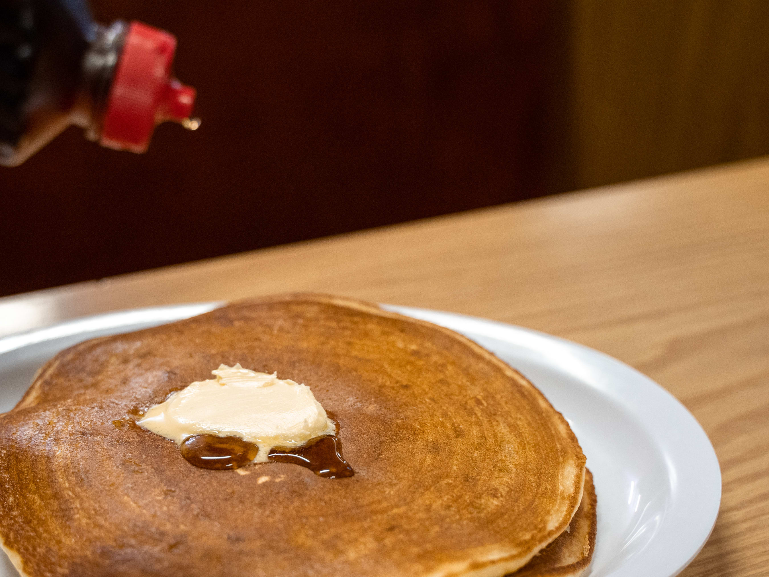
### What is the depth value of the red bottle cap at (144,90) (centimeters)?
42.1 centimeters

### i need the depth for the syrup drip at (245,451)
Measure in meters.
0.437 meters

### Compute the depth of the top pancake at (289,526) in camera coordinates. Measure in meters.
0.401 meters

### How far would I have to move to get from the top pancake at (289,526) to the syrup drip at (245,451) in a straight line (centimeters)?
4.5 centimeters

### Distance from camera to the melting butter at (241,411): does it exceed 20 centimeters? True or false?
true

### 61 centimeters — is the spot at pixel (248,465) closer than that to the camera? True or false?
true

